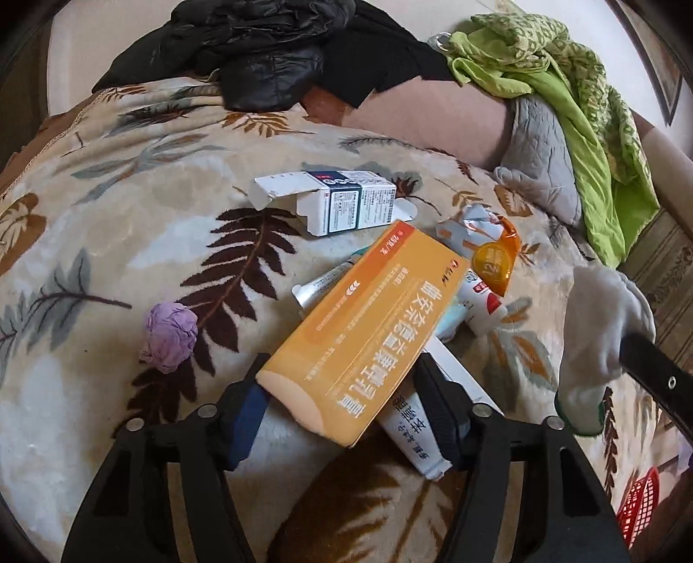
**Is the distance from the camera to the orange wrapper at (494, 260) greater than the distance to the leaf-patterned blanket at (130, 217)?**
yes

**Tell me the distance between the orange wrapper at (494, 260) and the grey pillow at (537, 152). In m, please. No need to be exact.**
about 0.47 m

**between the spot at (318, 273) and the crumpled purple paper at (169, 334) which is further from camera**
the spot at (318, 273)

**Depth of the grey pillow at (537, 152) from the viewer? In m, please. No need to be exact.**
about 0.41 m

**Can you measure the orange medicine box at (368, 342) to the white tube at (416, 433)? In m, please. No need to be exact.**
about 0.05 m

**Where along the depth axis is the white tube at (416, 433), counting from the camera? In m, please. No need to be exact.**
about 0.11 m

**How far does the camera sit from the orange medicine box at (368, 342)? In m, please. No need to be exact.**
about 0.11 m

**Any idea how far the spot at (255, 338) is from the leaf-patterned blanket at (130, 217)? In m, please. No need to be exact.**
about 0.12 m

